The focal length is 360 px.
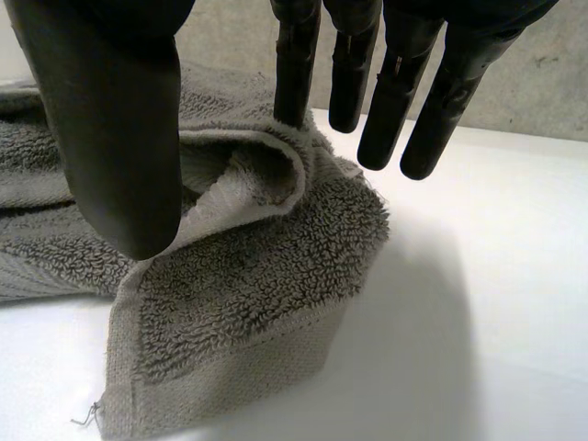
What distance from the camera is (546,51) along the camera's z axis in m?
0.522

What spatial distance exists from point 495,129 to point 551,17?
161mm

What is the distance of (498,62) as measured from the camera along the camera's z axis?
0.545m

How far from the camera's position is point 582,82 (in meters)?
0.524

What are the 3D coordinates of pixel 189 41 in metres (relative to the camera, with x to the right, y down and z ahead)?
(-0.190, -0.330, 0.676)

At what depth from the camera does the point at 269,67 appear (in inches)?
25.67

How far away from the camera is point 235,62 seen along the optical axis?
0.666 metres

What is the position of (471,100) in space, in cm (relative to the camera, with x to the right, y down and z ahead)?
(29.1, -18.8, 57.7)

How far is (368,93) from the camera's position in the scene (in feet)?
2.029

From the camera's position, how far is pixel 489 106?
57.2 cm

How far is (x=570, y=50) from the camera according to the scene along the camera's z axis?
51.4 centimetres

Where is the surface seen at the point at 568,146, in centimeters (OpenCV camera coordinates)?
(40.6, -10.4, 52.4)

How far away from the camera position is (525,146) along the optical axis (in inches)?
20.17
